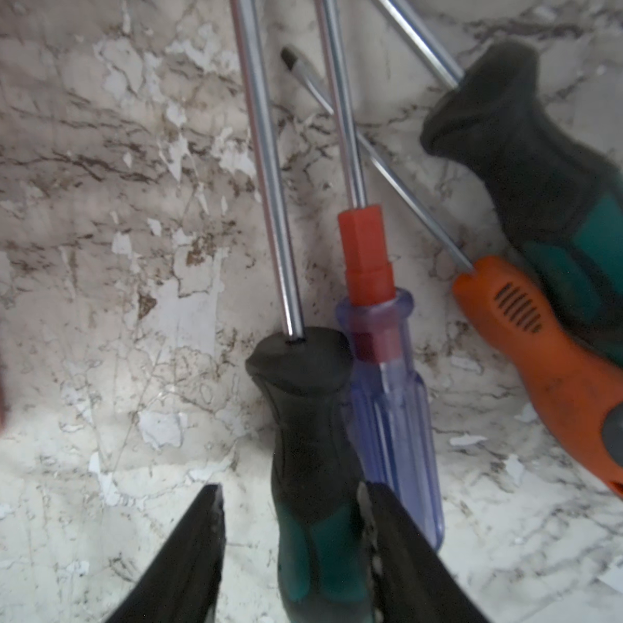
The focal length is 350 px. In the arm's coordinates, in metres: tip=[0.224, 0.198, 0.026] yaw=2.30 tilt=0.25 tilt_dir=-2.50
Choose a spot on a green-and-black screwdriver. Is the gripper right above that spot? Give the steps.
Green-and-black screwdriver: pixel (301, 409)
Spot straight below the gripper: (286, 509)
Offset right in the picture ~ 0.004 m
Offset up in the picture ~ 0.030 m
Picture right, in the arm's axes = (cos(yaw), sin(yaw)) = (cos(2.30), sin(2.30)) = (-0.666, 0.746)
Picture up, in the arm's axes = (-sin(yaw), cos(yaw)) = (-0.746, -0.666)
Move = offset right * picture right + offset up * picture up = 0.004 * (-0.666, 0.746) + 0.030 * (-0.746, -0.666) = (-0.025, -0.017) m
Goal = tip + move = (0.224, 0.198) + (-0.025, -0.017) = (0.199, 0.181) m
Distance to move = sqrt((-0.025)**2 + (-0.017)**2) = 0.030 m
Lined up (within 0.02 m)? 0.030 >= 0.02, so no
